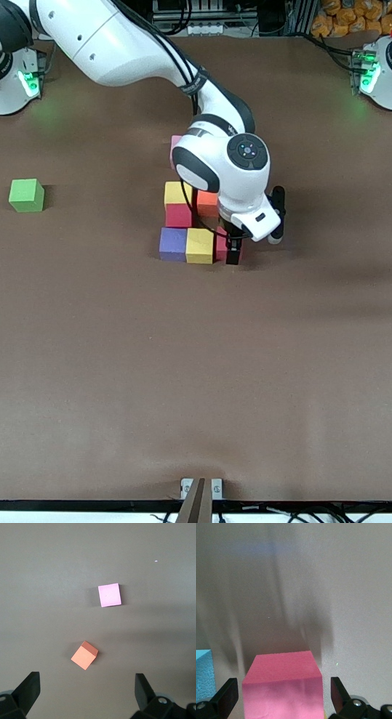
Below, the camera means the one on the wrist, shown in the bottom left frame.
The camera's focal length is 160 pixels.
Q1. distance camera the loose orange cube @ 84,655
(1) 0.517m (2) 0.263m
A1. (1)

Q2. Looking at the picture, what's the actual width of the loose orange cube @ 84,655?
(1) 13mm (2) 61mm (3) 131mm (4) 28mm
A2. (2)

